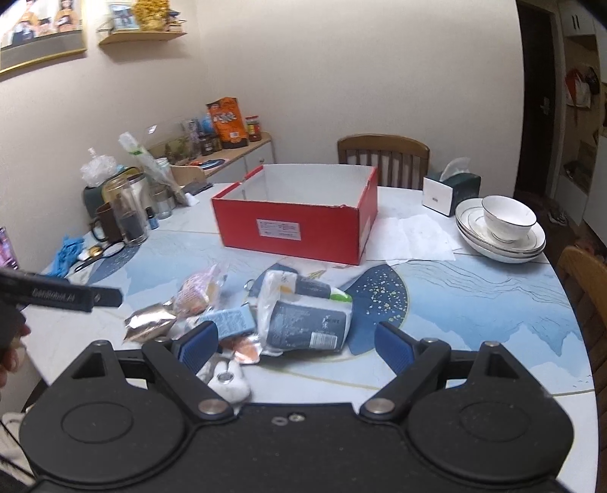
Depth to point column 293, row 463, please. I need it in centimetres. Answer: 4.1 cm.
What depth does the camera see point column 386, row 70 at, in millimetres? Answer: About 1031 mm from the camera.
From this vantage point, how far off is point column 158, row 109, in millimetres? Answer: That's 1040 mm.
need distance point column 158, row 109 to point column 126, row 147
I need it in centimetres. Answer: The distance is about 55.4 cm.
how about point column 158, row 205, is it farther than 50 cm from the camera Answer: yes
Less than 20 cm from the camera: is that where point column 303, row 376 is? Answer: no
